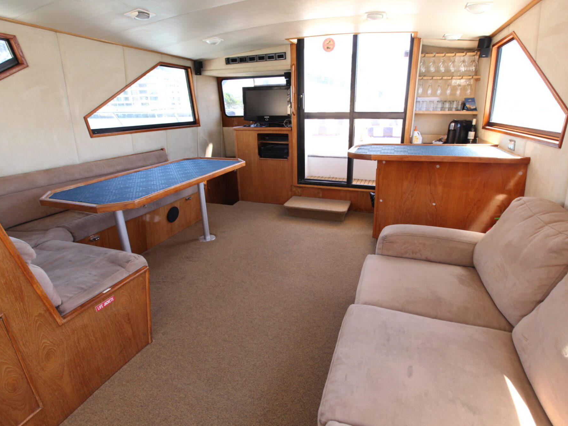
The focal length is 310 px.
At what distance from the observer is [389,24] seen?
10.5ft

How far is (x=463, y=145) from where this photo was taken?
10.4 ft

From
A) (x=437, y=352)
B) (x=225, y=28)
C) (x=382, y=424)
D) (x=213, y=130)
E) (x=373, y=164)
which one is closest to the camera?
(x=382, y=424)

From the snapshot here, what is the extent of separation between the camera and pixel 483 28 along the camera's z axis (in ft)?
9.85

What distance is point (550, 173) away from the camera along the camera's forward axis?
6.45ft

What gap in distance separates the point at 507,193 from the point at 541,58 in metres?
1.01

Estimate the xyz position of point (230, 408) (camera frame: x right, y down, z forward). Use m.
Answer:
(-0.26, 0.96, 1.55)

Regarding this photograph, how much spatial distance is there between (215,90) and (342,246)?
12.1 ft

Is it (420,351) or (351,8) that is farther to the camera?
(351,8)

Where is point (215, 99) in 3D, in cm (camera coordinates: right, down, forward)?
(-118, -196, 543)

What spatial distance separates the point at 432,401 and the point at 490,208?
2154mm

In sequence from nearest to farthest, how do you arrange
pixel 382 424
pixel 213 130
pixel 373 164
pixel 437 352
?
1. pixel 382 424
2. pixel 437 352
3. pixel 373 164
4. pixel 213 130

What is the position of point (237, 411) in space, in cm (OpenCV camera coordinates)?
(-22, 97, 153)

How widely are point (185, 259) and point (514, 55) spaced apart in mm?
3689

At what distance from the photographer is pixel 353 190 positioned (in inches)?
168

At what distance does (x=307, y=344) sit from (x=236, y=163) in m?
2.24

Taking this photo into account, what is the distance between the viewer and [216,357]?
1.87m

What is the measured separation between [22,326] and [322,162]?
3.84 m

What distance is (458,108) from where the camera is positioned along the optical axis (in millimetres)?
3647

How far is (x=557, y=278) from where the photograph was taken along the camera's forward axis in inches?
47.3

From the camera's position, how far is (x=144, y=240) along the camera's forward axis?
10.9 ft

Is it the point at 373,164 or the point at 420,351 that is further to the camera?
the point at 373,164

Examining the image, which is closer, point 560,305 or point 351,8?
point 560,305
